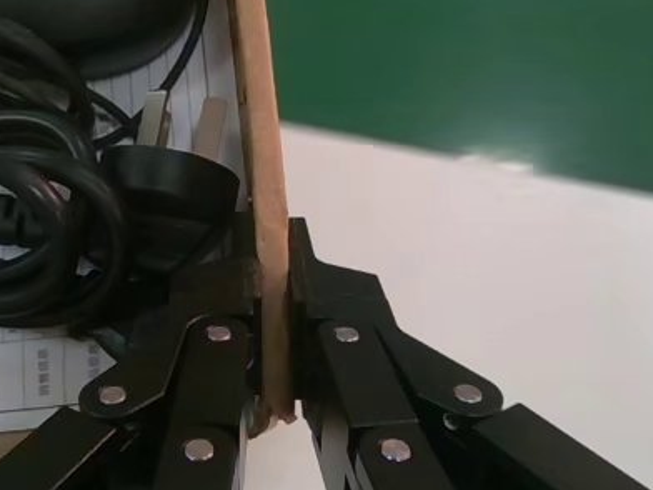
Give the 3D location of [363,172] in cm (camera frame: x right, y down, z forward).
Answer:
(2.0, -4.2, 42.3)

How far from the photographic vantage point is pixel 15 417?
0.575ft

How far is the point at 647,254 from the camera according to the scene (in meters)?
0.401

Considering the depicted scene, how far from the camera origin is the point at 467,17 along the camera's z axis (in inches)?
17.34

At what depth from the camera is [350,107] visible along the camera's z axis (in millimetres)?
426

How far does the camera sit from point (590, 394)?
38.1 cm

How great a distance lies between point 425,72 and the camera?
431 mm

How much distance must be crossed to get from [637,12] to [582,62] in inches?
1.76

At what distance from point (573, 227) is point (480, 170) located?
57mm

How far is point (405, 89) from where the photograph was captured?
42.8cm

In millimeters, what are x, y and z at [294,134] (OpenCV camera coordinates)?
(-20, -64, 422)

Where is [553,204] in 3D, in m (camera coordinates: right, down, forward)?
(0.120, -0.022, 0.408)

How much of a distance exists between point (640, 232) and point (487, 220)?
0.078 meters

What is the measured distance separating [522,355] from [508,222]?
0.071 m

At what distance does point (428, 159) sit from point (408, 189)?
0.066ft

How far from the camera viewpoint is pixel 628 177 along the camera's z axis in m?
0.415

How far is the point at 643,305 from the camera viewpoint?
1.292 ft
